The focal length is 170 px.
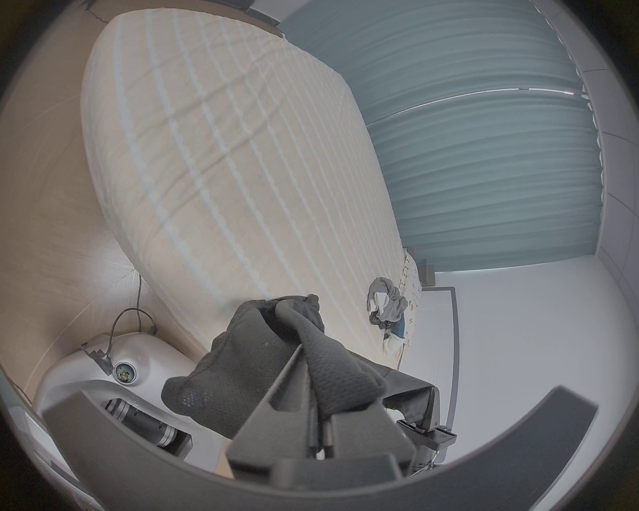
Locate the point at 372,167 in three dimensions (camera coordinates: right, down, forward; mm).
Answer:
(351, -578, 1031)

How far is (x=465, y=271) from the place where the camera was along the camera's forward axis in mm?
1560

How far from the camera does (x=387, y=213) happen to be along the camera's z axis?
1186mm

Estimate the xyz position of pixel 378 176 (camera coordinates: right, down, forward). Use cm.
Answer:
(42.8, -57.0, 114.0)

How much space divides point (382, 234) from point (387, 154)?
3.101 feet

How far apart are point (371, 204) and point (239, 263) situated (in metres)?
0.795

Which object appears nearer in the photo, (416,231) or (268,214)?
(268,214)

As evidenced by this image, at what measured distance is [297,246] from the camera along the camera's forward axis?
1.343ft

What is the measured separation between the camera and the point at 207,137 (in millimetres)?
239

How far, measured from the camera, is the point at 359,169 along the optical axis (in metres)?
0.824

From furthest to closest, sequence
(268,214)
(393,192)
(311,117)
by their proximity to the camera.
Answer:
(393,192)
(311,117)
(268,214)

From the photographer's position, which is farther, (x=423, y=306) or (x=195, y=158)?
(x=423, y=306)

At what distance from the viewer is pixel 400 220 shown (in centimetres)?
170.0

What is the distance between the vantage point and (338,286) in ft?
1.771

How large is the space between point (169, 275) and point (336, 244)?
452 millimetres

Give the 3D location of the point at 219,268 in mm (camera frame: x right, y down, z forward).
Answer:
(-162, 22, 258)

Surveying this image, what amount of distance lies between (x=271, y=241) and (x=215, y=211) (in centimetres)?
12.5

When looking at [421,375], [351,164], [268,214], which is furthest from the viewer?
[421,375]

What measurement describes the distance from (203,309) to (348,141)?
883 millimetres

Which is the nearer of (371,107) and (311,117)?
(311,117)

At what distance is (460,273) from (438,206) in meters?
0.796

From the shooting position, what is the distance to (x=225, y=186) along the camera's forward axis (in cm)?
27.1

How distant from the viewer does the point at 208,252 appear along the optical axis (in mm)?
245
